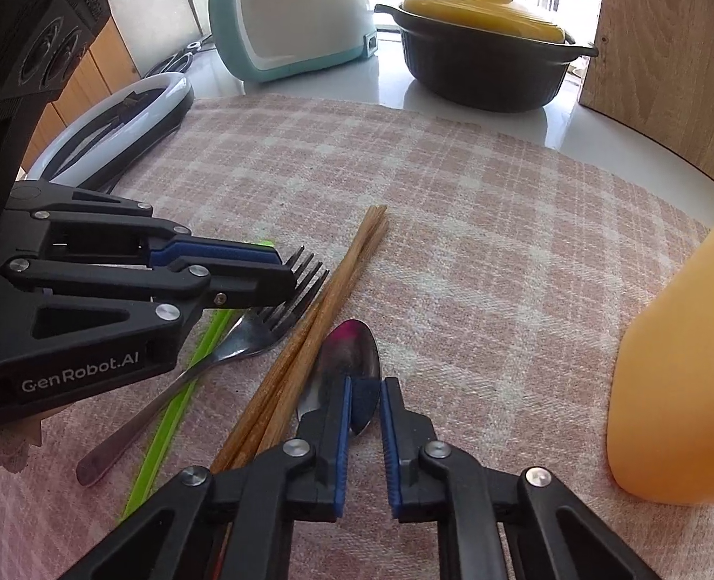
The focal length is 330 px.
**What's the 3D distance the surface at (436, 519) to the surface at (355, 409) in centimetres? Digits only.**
5.4

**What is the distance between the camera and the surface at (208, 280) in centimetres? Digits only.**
10.5

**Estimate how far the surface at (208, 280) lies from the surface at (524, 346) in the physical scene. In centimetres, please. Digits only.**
13.1

